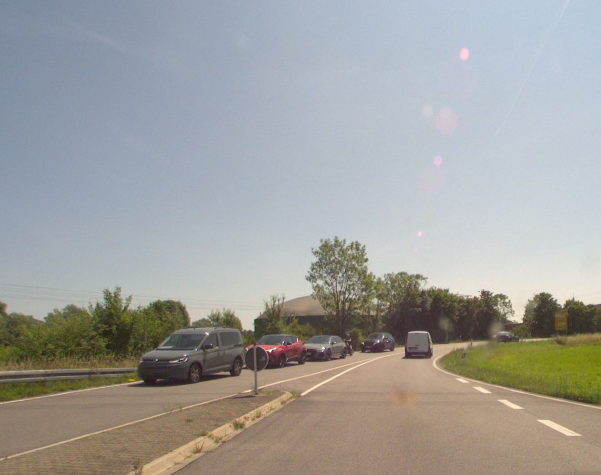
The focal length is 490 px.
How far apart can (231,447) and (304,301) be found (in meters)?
69.8

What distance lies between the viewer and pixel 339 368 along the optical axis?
22.7m

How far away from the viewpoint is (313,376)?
18254 mm

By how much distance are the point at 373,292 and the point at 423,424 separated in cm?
4587

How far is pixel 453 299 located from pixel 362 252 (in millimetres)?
22046

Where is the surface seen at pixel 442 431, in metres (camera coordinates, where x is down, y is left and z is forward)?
(3.00, -2.25, 7.18)

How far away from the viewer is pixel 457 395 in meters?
11.8

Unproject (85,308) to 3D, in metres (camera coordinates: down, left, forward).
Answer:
(4.26, 12.15, 31.08)

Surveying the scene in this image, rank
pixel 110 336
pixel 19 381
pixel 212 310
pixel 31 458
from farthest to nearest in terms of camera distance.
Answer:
pixel 212 310
pixel 110 336
pixel 19 381
pixel 31 458

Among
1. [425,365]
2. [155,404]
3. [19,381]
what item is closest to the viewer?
[155,404]

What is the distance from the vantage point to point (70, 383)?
15.8 metres

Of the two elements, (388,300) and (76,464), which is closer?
(76,464)

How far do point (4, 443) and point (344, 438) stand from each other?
5050mm

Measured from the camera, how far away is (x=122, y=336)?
99.4 feet

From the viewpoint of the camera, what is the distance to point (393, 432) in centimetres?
719

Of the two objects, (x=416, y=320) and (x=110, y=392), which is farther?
(x=416, y=320)

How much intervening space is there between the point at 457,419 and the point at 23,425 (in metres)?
7.73

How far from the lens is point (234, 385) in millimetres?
15136

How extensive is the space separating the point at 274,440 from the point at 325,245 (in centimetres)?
4011

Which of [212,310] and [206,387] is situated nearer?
[206,387]

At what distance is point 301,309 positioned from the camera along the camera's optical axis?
242 feet

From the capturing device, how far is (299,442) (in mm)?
6773

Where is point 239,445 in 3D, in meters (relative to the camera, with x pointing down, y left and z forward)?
(2.84, 0.84, 6.73)
